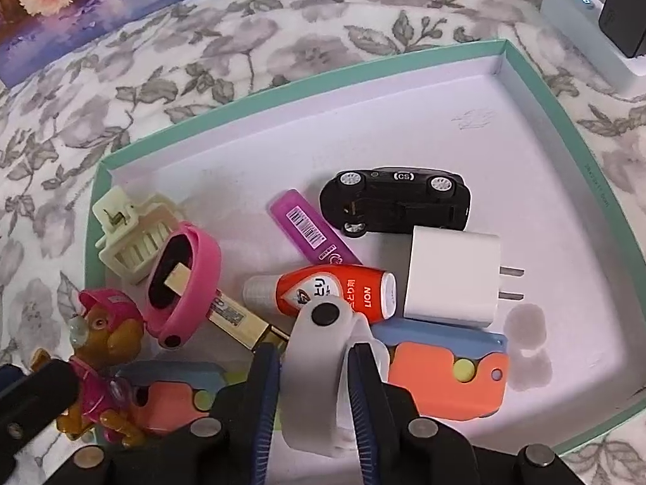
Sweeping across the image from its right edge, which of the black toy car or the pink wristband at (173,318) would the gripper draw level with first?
the black toy car
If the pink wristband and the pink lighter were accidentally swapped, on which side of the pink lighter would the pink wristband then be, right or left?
right
